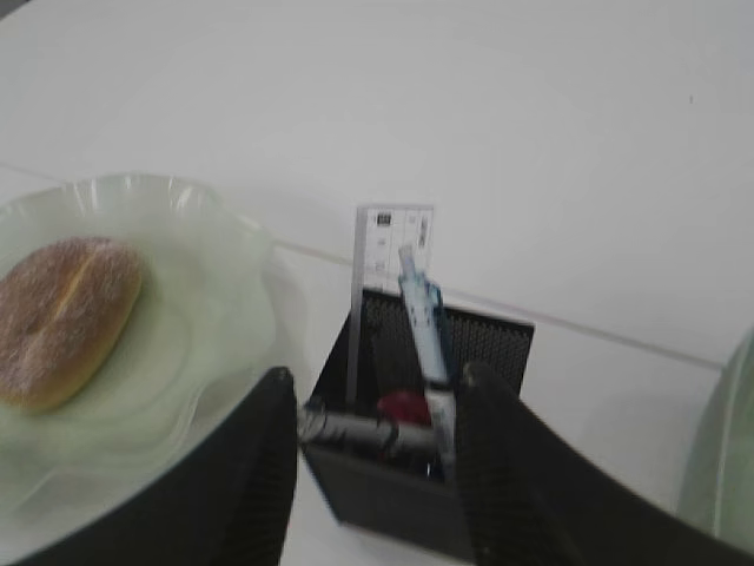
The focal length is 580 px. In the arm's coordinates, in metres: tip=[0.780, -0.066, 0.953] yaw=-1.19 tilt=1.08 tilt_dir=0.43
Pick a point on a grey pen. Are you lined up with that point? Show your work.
Grey pen: at (366, 433)
Where the gripper would land if lowered vertically: (401, 560)
Error right in the image ≈ -0.009 m
Error up in the image ≈ 0.024 m
Image right, in the arm's axes = (cos(yaw), sin(yaw)) = (cos(-1.19), sin(-1.19)) = (0.372, -0.928)
Image up, in the arm's axes = (-sin(yaw), cos(yaw)) = (0.928, 0.372)
Move = error right × image right + error up × image up = -0.009 × (0.372, -0.928) + 0.024 × (0.928, 0.372) = (0.019, 0.017) m
Goal = tip + move = (0.780, -0.066) + (0.019, 0.017) = (0.799, -0.049) m
Length of the move = √(0.019² + 0.017²) = 0.025 m
Lined up (within 0.02 m)? 0.025 ≥ 0.02, so no
